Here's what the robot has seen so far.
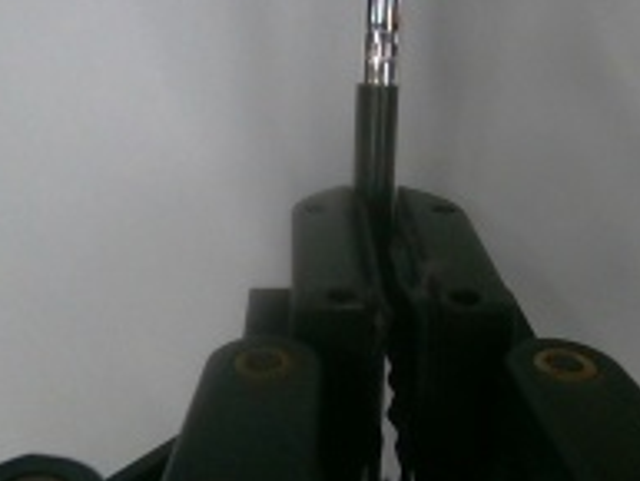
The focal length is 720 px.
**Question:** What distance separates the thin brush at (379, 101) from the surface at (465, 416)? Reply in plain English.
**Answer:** Roughly 4.2 cm.

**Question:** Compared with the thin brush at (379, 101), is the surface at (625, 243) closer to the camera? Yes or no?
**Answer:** No

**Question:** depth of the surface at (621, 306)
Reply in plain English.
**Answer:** About 13.8 cm.

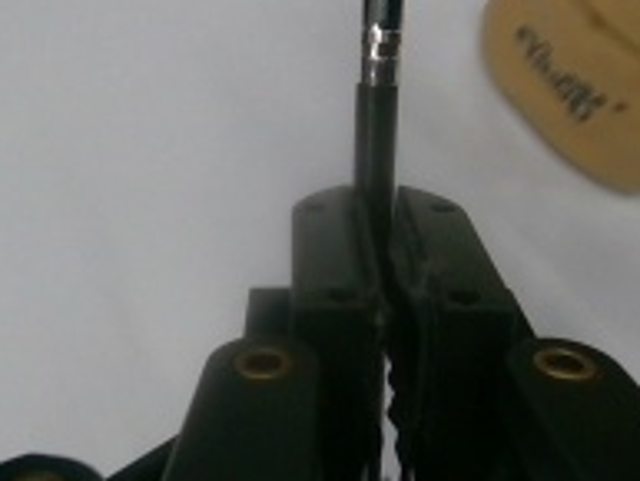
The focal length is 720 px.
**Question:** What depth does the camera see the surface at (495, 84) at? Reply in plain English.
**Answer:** It's about 23.7 cm away.

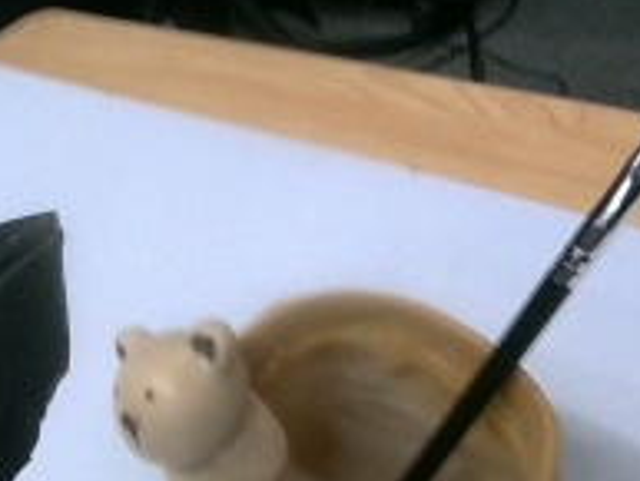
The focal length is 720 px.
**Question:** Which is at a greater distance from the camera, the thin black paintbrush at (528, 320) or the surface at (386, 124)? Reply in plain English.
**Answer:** The surface at (386, 124) is farther.

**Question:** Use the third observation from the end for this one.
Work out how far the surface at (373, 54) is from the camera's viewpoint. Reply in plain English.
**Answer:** Its depth is about 9.5 cm.

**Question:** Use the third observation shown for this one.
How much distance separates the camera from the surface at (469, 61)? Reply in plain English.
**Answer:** Roughly 152.8 cm from the viewpoint.

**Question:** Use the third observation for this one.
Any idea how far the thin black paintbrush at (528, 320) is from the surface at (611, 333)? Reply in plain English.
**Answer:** Approximately 11.6 cm.

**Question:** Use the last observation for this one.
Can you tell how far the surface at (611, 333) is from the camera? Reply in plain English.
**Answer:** Approximately 24.2 cm.

